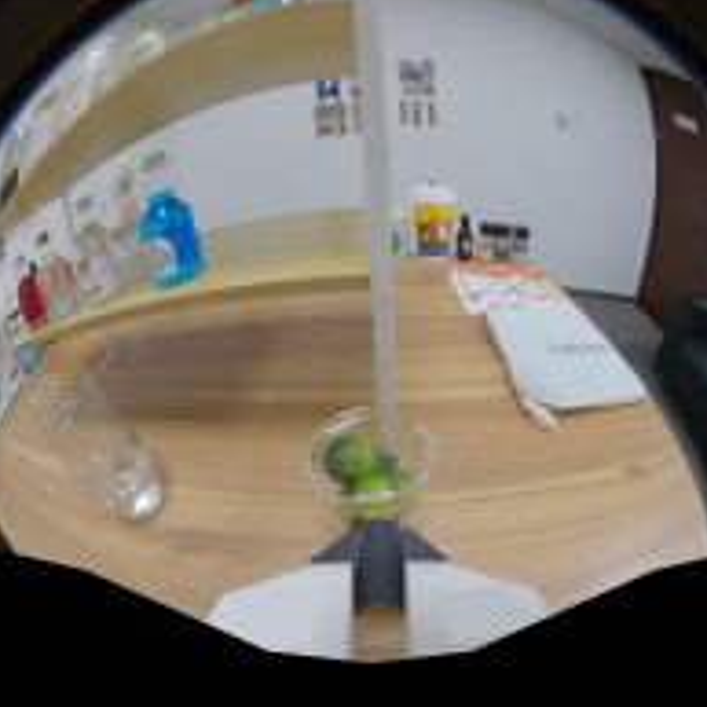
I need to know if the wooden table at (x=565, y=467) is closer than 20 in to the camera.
Yep
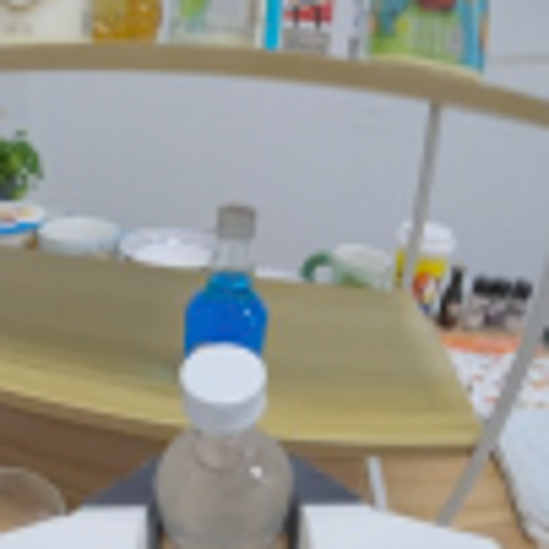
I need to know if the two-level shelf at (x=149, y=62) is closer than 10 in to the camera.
Yep
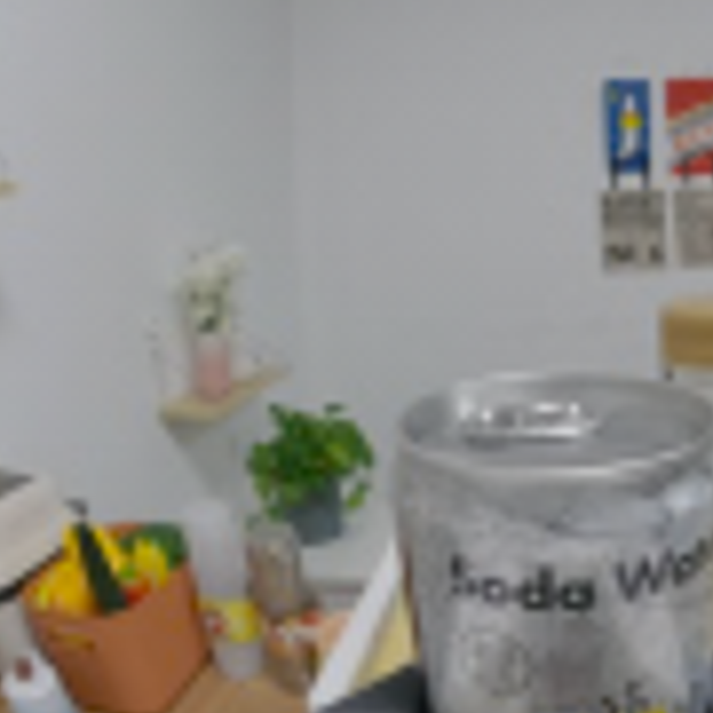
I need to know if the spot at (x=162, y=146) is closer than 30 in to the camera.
Nope
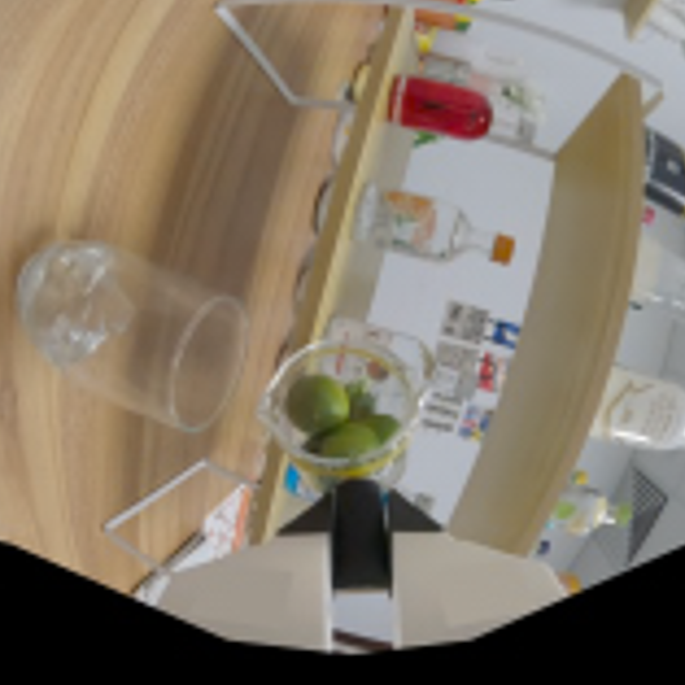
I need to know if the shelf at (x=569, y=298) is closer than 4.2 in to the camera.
Nope
